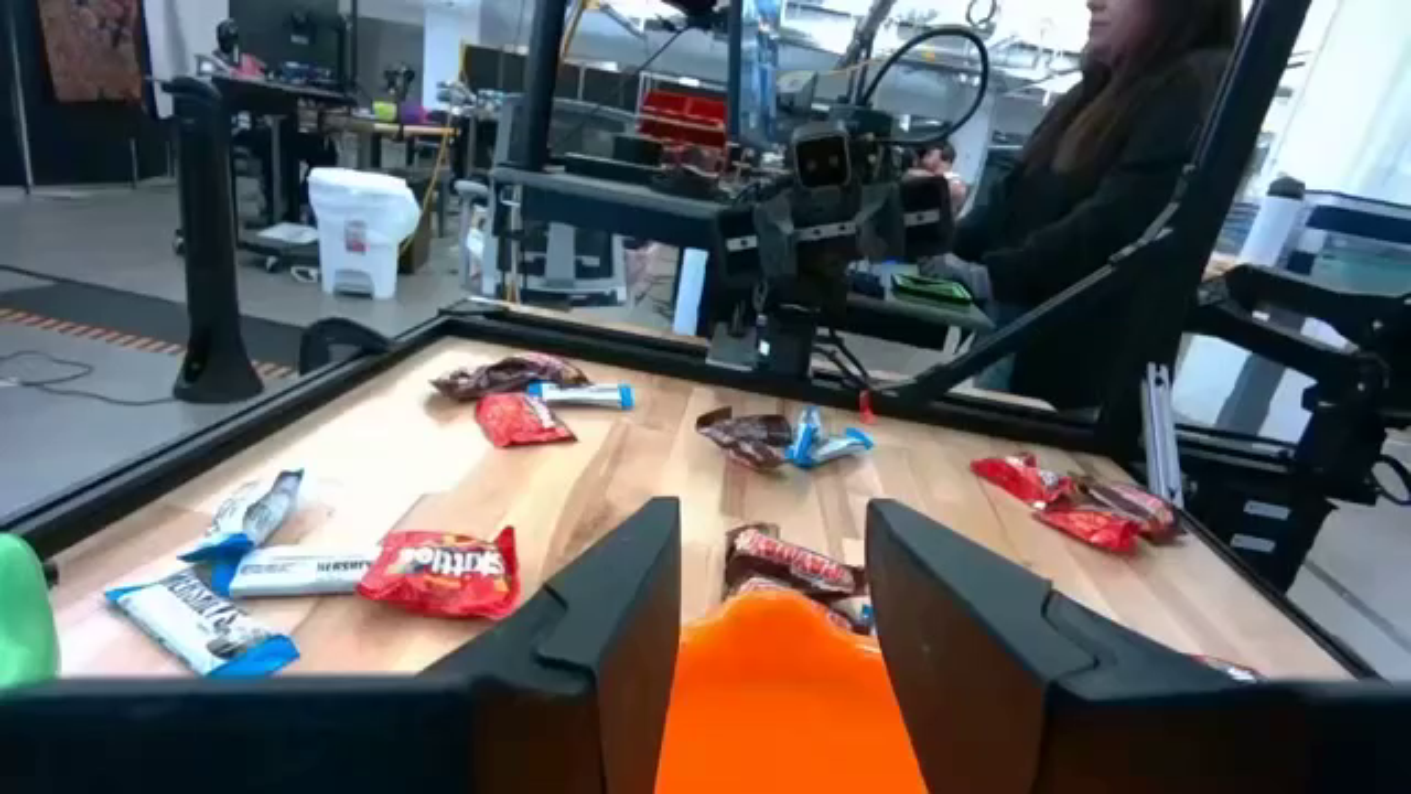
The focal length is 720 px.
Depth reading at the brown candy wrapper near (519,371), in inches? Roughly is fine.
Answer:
~25 inches.
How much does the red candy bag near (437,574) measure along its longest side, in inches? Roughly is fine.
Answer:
~3 inches.
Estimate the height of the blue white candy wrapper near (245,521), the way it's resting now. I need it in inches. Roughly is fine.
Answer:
~1 inch.
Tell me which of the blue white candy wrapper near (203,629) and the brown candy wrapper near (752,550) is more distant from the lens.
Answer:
The brown candy wrapper.
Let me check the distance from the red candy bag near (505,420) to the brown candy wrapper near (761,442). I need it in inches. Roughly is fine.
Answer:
~8 inches.
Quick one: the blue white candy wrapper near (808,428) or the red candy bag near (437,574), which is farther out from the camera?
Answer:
The blue white candy wrapper.
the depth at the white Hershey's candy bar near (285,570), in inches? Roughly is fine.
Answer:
~14 inches.
